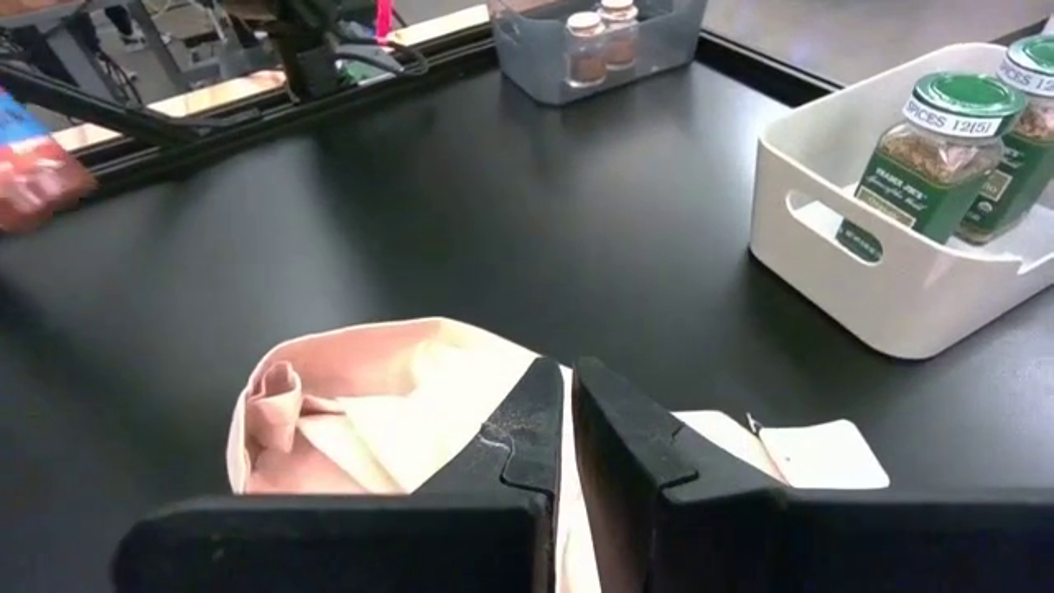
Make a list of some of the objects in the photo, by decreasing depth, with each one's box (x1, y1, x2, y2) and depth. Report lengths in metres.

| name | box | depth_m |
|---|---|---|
| white lid spice jar | [567, 12, 606, 89] | 0.483 |
| gray plastic bin | [487, 0, 707, 105] | 0.470 |
| green lid spice jar | [957, 35, 1054, 244] | 0.286 |
| green lid spice jar | [837, 72, 1026, 262] | 0.263 |
| pink cloth | [227, 318, 599, 593] | 0.257 |
| white plastic bin | [751, 43, 1054, 359] | 0.244 |

